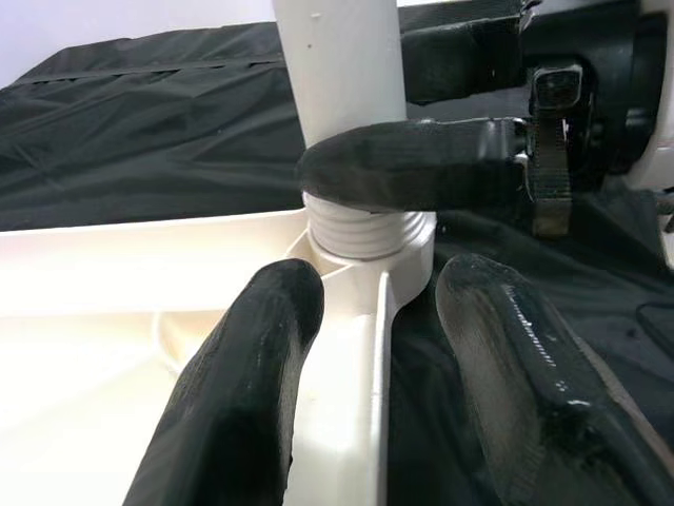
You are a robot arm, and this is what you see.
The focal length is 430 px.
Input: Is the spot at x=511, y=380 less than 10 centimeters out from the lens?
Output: yes
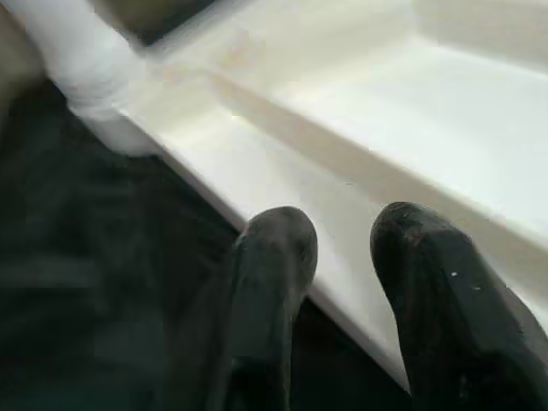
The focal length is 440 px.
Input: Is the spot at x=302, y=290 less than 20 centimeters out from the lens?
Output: yes
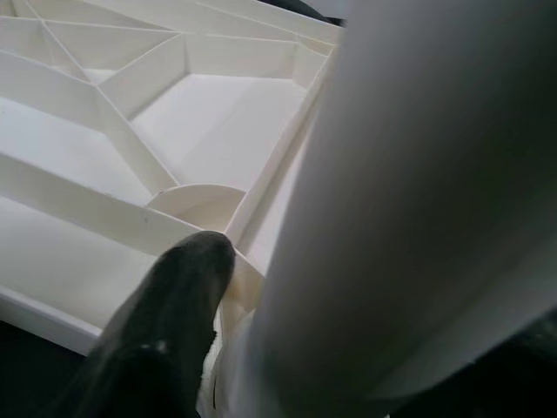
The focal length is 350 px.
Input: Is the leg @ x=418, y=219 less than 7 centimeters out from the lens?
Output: yes
